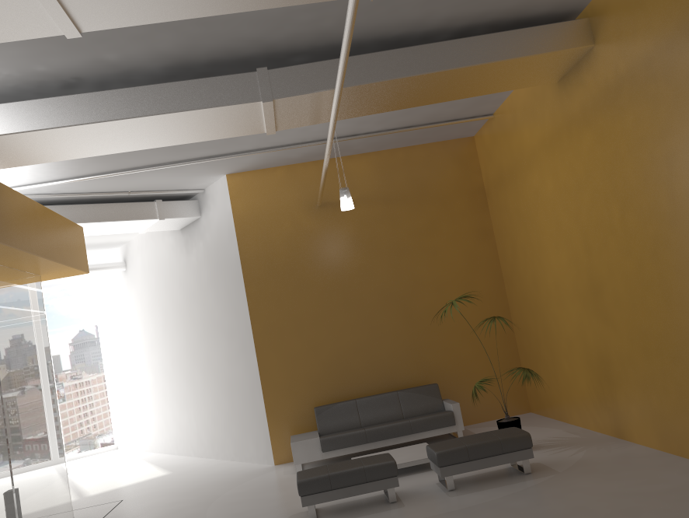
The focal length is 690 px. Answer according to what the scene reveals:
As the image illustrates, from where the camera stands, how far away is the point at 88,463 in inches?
595

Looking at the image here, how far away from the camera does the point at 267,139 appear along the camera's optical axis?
369 inches

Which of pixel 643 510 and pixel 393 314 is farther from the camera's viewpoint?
pixel 393 314

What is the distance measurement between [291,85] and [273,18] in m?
0.73

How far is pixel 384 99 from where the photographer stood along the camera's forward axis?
7135 millimetres

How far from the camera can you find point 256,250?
10.7 m

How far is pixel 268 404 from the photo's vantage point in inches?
411

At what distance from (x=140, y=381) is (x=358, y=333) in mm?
6576

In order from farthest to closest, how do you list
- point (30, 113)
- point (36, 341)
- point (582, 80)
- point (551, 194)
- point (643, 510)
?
point (36, 341) → point (551, 194) → point (582, 80) → point (30, 113) → point (643, 510)

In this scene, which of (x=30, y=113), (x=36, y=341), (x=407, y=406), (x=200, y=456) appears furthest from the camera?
(x=200, y=456)

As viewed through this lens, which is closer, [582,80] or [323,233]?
[582,80]

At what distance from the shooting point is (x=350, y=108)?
7.22m

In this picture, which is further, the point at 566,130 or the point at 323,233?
the point at 323,233

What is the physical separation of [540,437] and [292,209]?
497cm

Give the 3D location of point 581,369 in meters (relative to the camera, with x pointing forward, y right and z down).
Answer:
(8.49, 2.95, 1.38)

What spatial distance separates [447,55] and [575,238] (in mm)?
2780

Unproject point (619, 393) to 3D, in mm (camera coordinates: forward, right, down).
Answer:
(7562, 3052, 1487)

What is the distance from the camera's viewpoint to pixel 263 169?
35.6 feet

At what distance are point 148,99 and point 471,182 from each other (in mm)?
6060

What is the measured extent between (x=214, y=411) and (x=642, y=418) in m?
7.30

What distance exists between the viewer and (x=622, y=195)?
6763 millimetres

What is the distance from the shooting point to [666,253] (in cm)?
615

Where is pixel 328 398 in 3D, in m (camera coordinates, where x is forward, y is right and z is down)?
(10.51, -0.24, 2.13)
